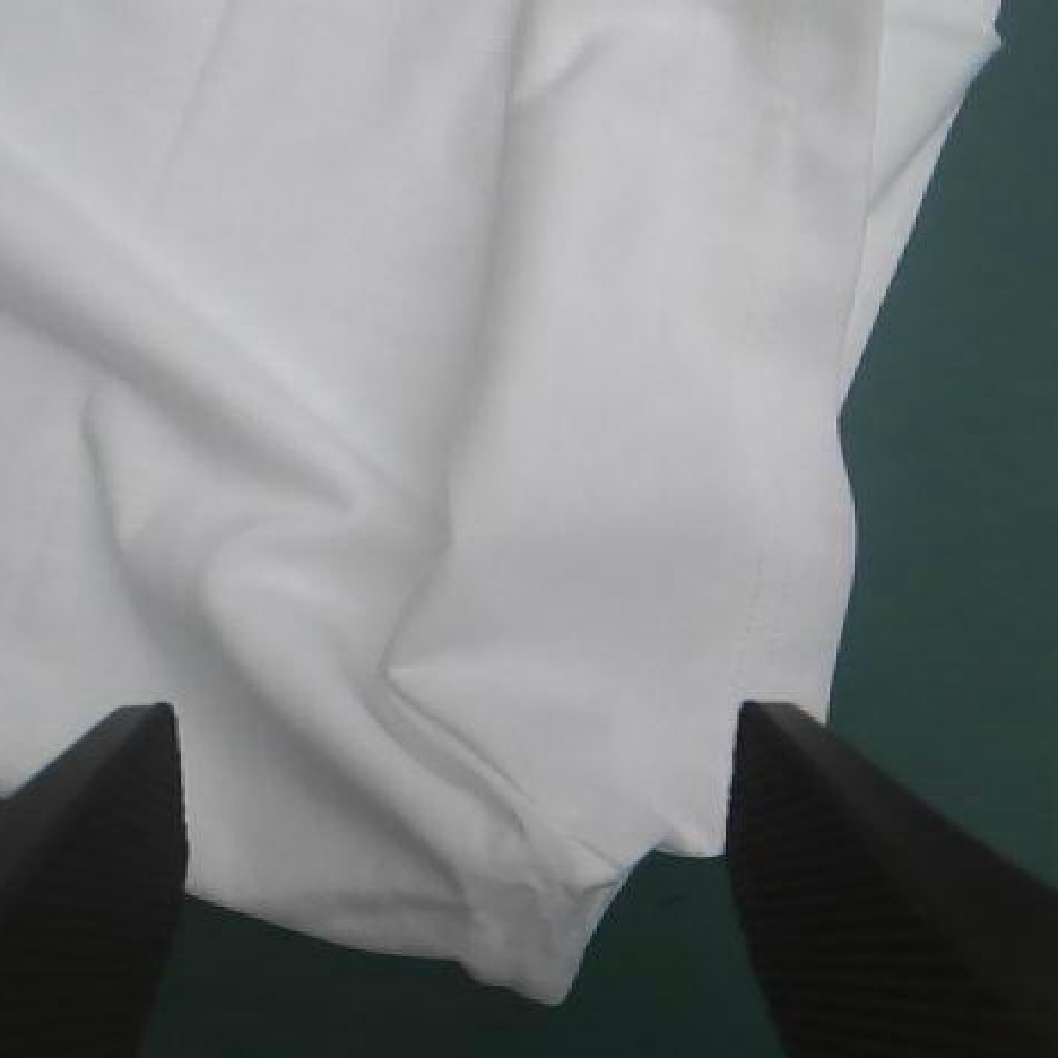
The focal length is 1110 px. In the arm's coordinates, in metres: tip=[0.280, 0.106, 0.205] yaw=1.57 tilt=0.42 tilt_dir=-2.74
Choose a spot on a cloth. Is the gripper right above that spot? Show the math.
Cloth: pixel (344, 378)
Spot straight below the gripper: (539, 647)
Error right in the image ≈ -0.046 m
Error up in the image ≈ 0.061 m
Image right, in the arm's axes = (cos(yaw), sin(yaw)) = (cos(1.57), sin(1.57)) = (0.001, 1.000)
Image up, in the arm's axes = (-sin(yaw), cos(yaw)) = (-1.000, 0.001)
Move = error right × image right + error up × image up = -0.046 × (0.001, 1.000) + 0.061 × (-1.000, 0.001) = (-0.061, -0.046) m
New position = tip + move = (0.280, 0.106) + (-0.061, -0.046) = (0.219, 0.060) m
Length of the move = √((-0.061)² + (-0.046)²) = 0.076 m
Lined up (within 0.02 m)? 0.076 ≥ 0.02, so no
